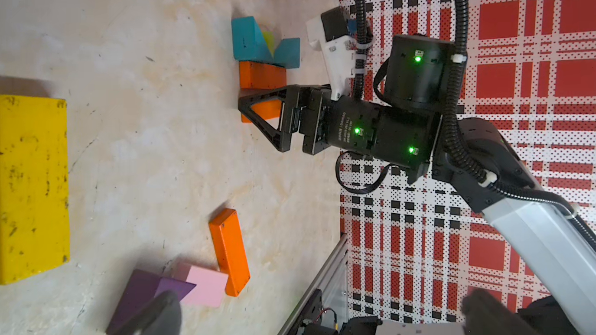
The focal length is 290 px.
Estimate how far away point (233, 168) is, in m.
0.326
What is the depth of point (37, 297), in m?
0.167
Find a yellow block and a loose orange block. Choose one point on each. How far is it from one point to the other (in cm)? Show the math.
Yellow block: pixel (27, 189), depth ≈ 15.0 cm
Loose orange block: pixel (229, 252), depth ≈ 30.4 cm
Offset in the image plane ≈ 10.2 cm
Depth offset = 30.4 - 15.0 = 15.4 cm
Total distance = sqrt(offset in the image plane^2 + depth offset^2) = sqrt(10.2^2 + 15.4^2) = 18.5 cm
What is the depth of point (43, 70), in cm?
16.6
